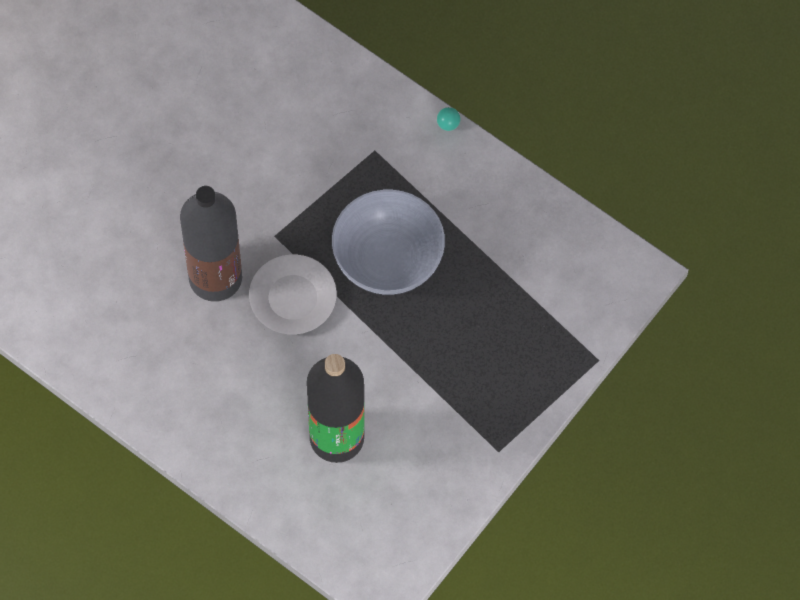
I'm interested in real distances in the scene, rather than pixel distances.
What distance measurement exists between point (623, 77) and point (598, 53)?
0.076 metres

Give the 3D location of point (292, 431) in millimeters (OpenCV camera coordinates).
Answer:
(-172, 211, 4495)

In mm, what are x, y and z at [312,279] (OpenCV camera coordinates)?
(-143, -34, 4595)

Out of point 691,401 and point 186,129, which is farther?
point 691,401

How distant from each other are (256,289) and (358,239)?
7.46 inches

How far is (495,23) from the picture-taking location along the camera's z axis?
5.881 metres

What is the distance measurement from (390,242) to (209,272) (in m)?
0.328

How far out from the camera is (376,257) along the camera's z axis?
4.615 meters

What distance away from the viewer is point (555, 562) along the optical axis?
5406 mm

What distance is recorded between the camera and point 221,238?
172.23 inches

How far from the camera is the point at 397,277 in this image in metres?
4.600

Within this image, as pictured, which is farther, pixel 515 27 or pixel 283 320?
pixel 515 27

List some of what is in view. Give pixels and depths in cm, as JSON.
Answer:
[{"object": "ball", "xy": [448, 119], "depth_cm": 468.1}]

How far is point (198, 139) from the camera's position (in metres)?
4.703

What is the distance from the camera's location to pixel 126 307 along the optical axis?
457.9cm

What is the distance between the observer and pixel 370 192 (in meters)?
4.592

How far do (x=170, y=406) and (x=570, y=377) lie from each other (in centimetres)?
64.7
